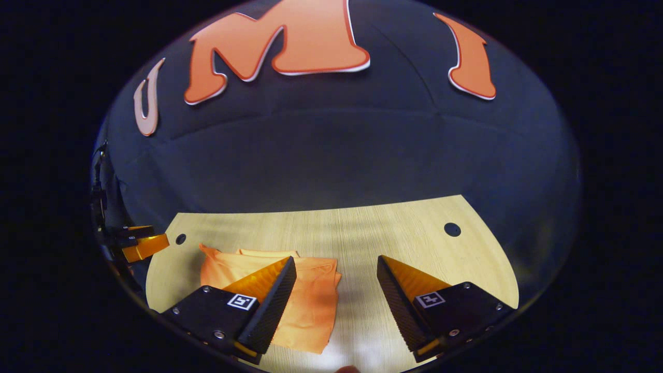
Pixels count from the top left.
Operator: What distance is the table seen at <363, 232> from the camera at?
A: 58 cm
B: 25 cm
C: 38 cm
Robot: C
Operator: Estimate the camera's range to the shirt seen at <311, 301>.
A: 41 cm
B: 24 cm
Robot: B
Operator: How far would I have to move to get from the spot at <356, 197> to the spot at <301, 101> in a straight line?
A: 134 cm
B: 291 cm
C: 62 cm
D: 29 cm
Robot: D
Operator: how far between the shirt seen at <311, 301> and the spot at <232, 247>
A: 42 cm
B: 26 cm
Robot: B
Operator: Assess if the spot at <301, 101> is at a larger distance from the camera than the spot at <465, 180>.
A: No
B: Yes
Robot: A
